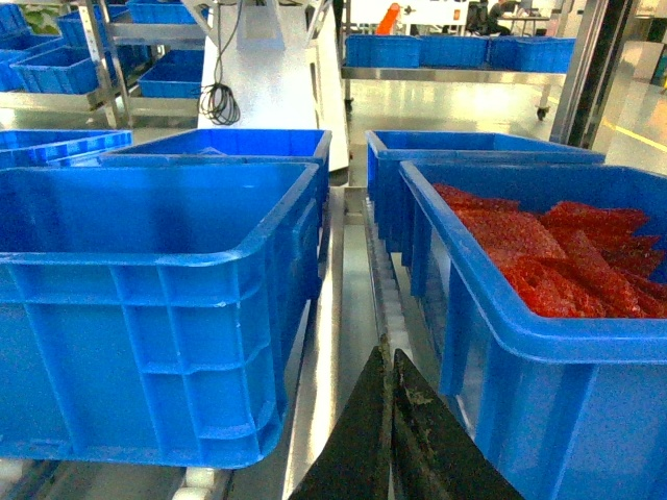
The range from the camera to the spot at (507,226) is 53.2 cm.
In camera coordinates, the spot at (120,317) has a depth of 25.0 cm.
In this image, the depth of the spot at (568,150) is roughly 69.7 cm.
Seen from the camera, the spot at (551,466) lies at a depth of 22.9 cm.
